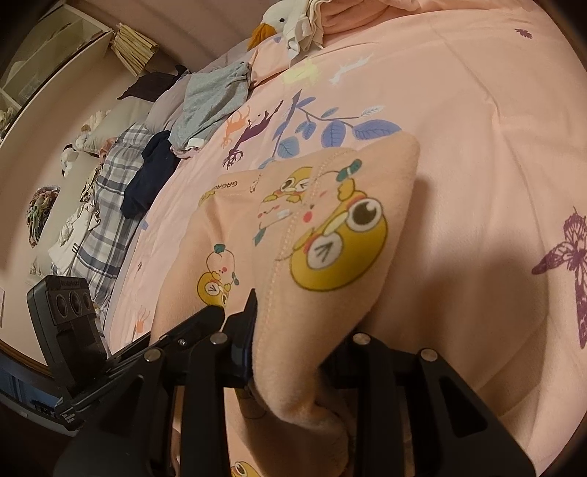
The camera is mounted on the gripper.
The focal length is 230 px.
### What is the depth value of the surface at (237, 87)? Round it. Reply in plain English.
Close to 43cm.

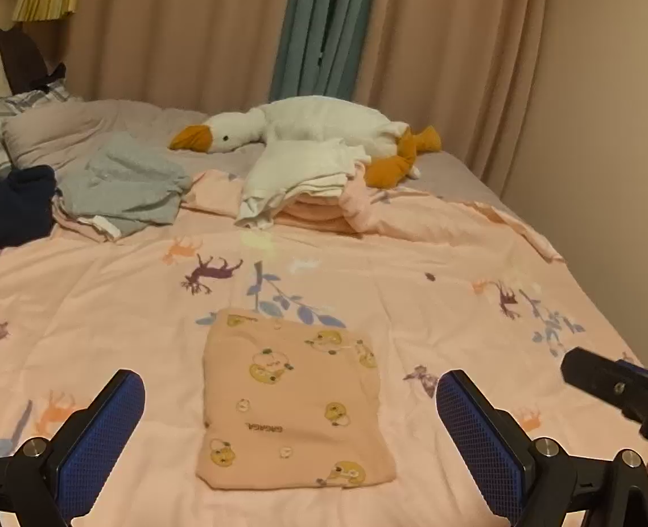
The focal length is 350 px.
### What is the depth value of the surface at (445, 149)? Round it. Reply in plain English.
Close to 158cm.

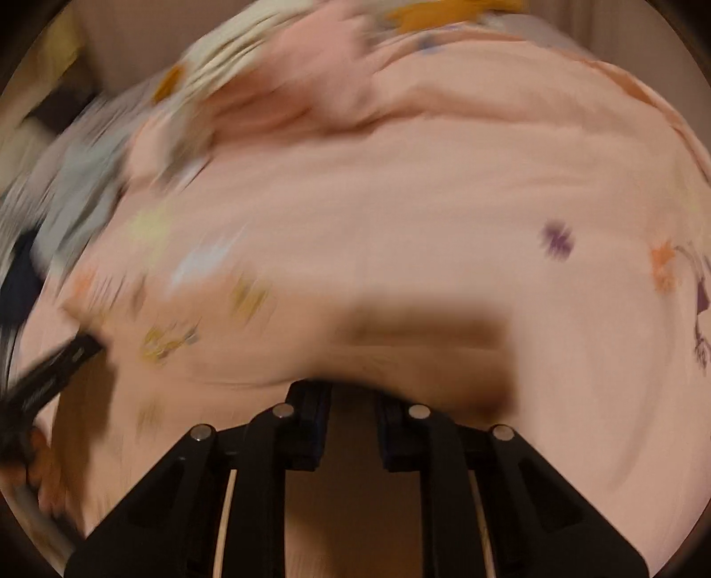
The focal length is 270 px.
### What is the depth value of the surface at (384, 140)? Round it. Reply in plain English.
Close to 19cm.

